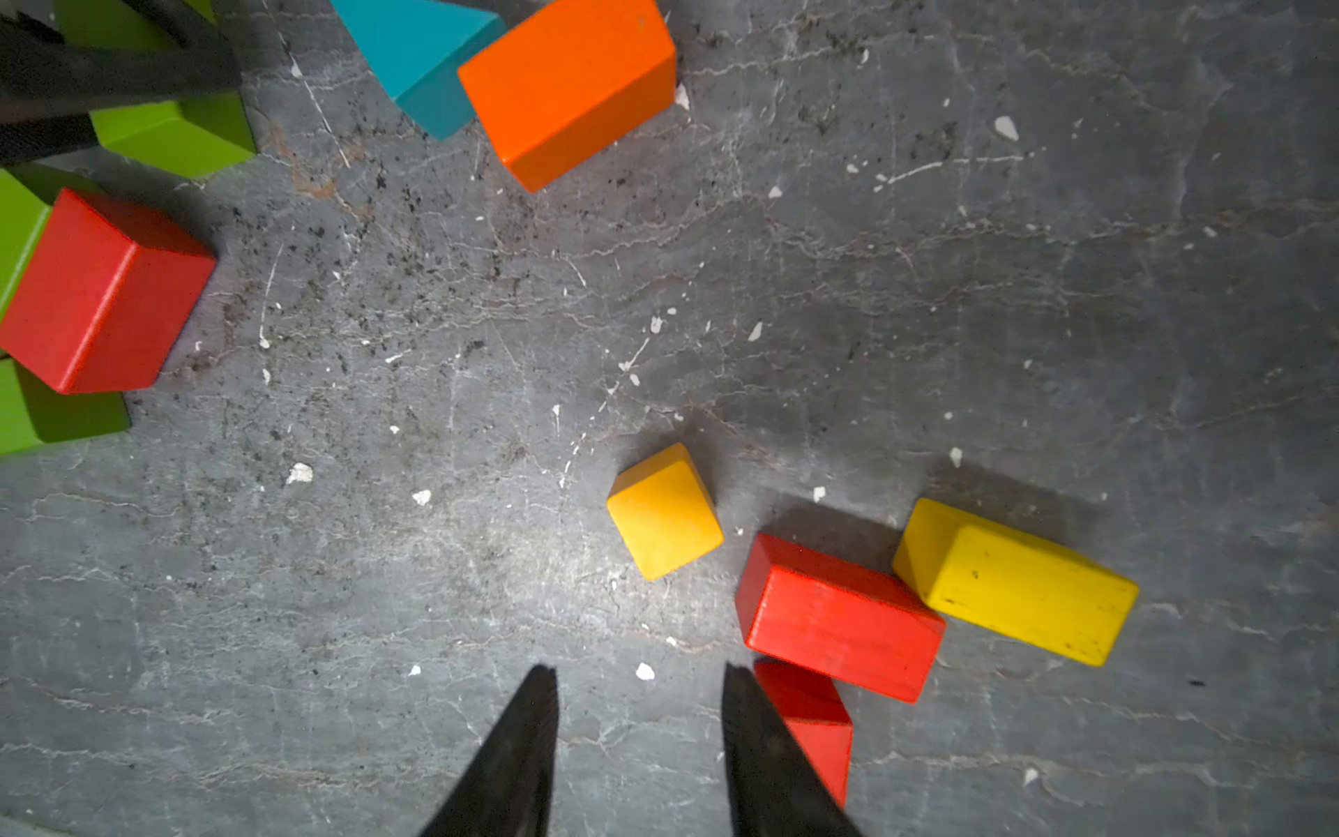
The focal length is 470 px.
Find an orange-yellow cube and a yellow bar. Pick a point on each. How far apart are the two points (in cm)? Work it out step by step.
Orange-yellow cube: at (664, 511), depth ≈ 15.2 cm
Yellow bar: at (1015, 579), depth ≈ 15.0 cm
Difference in the image plane ≈ 11.4 cm
Depth difference = 15.2 - 15.0 = 0.2 cm
Straight-line distance = √(difference in the image plane² + depth difference²) = √(11.4² + 0.2²) = 11.4 cm
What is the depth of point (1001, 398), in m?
0.17
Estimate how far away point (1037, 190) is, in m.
0.16
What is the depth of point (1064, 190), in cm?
15.8
